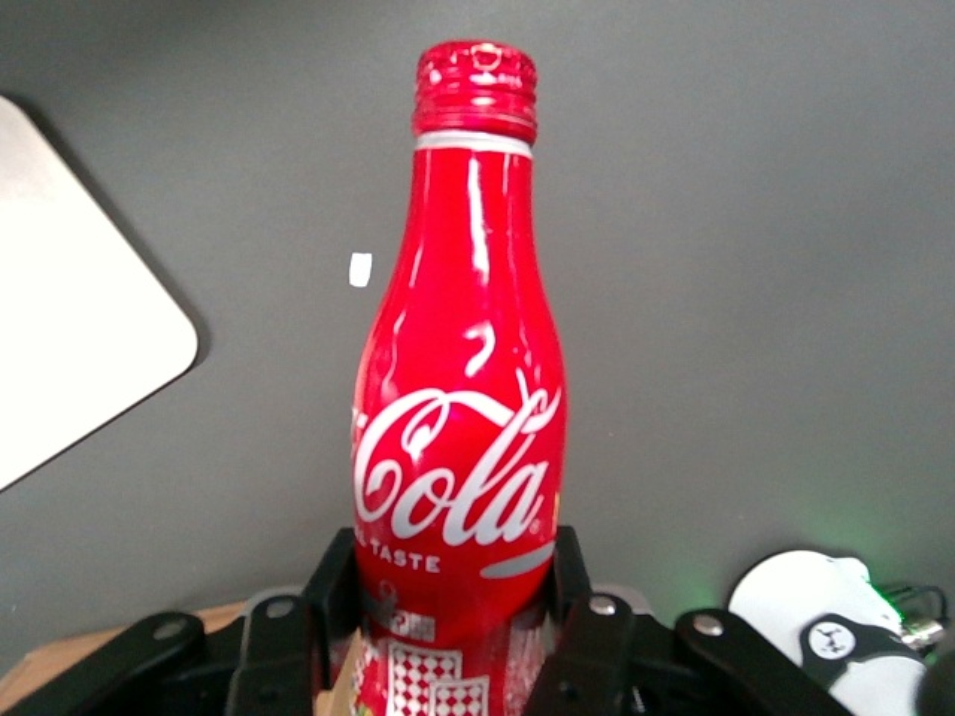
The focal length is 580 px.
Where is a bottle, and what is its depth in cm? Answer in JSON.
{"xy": [458, 431], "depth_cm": 11.3}
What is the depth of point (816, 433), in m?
0.610
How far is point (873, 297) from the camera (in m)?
0.578
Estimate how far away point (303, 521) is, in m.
0.576
